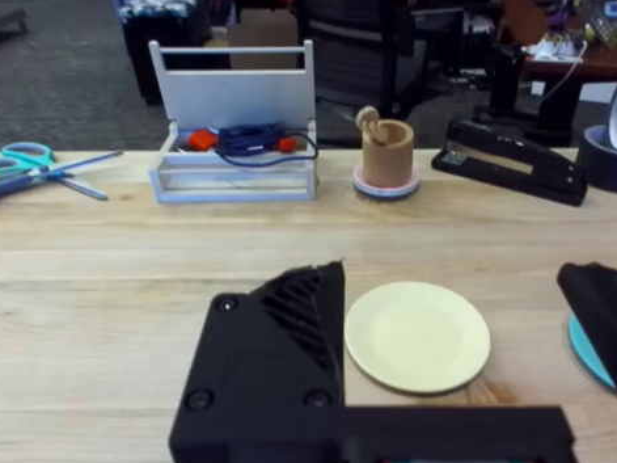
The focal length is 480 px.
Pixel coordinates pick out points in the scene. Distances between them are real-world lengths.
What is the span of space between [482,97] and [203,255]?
305.5cm

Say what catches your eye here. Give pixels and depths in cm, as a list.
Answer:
- pale yellow plate (418, 337): 37.5 cm

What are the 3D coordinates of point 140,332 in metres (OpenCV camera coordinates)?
(-0.137, 0.083, 0.402)

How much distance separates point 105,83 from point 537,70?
3204 millimetres

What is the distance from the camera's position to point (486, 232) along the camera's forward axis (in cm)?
49.0

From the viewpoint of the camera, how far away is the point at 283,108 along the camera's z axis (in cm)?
60.1

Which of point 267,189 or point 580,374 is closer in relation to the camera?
point 580,374

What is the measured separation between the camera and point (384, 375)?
13.79 inches

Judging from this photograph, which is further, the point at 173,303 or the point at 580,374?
the point at 173,303

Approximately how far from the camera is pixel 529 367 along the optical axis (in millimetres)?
348

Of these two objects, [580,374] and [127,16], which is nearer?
[580,374]

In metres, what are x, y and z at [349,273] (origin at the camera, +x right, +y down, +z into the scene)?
(0.039, 0.040, 0.448)

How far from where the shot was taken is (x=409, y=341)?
0.372 metres

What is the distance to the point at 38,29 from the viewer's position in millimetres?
5003

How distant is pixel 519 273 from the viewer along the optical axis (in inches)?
17.13

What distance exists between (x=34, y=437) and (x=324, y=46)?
6.201ft

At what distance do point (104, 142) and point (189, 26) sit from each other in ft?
2.908

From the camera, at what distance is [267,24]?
2904 millimetres
